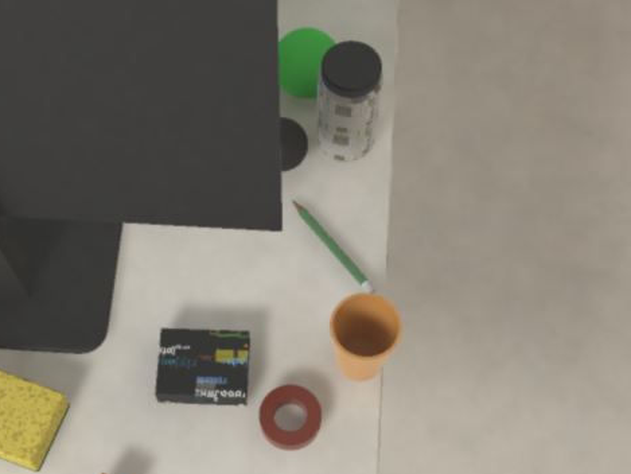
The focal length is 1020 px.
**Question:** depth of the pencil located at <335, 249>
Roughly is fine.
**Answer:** 1.05 m.

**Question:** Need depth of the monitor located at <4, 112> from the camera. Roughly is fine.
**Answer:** About 0.75 m.

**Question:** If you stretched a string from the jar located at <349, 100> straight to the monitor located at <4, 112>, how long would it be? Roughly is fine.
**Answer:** About 0.36 m.

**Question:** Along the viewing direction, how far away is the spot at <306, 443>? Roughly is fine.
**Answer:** The depth is 0.96 m.

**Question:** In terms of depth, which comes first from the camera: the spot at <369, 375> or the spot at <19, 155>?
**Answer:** The closer one is the spot at <19, 155>.

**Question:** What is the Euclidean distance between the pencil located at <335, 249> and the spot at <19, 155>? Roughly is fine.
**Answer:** 0.36 m or so.

